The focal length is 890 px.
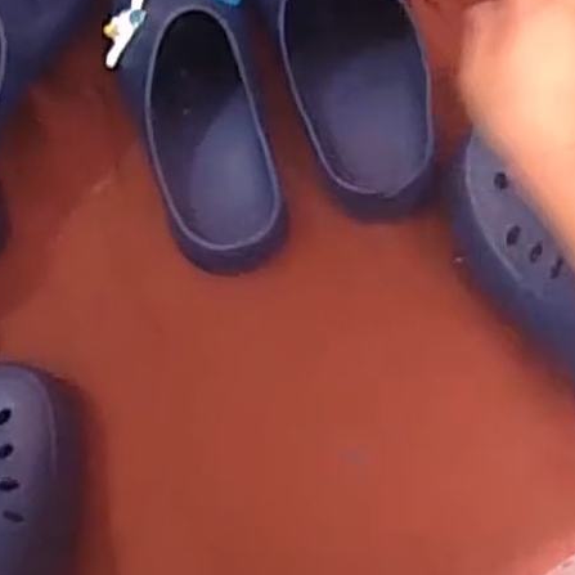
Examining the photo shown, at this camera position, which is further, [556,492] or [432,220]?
[432,220]

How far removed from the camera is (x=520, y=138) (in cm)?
45.0

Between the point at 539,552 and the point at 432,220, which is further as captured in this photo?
the point at 432,220

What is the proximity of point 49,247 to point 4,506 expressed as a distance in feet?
0.68

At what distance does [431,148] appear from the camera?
62.1cm

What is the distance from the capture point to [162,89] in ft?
2.20

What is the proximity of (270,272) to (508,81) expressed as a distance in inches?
10.08

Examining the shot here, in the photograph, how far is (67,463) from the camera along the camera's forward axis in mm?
565

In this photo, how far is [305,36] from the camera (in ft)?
2.38

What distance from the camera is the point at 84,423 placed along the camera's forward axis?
59.7 centimetres

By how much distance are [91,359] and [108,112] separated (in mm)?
219

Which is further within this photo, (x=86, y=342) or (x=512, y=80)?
(x=86, y=342)

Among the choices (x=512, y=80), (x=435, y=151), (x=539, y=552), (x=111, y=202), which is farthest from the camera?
(x=111, y=202)

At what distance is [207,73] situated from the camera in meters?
0.73

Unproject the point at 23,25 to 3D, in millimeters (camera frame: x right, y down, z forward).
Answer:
(-183, -182, 619)

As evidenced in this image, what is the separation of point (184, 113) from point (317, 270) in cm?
17.0

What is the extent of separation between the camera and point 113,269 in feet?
2.16

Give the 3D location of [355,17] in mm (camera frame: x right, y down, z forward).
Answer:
(56, -225, 728)

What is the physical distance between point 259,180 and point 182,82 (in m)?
0.14

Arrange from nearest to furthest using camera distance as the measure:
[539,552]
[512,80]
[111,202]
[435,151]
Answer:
[512,80], [539,552], [435,151], [111,202]

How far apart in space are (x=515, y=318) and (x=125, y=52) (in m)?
0.35

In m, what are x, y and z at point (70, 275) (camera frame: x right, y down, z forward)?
(-0.157, -0.009, 0.654)

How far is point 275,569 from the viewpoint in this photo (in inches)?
22.94
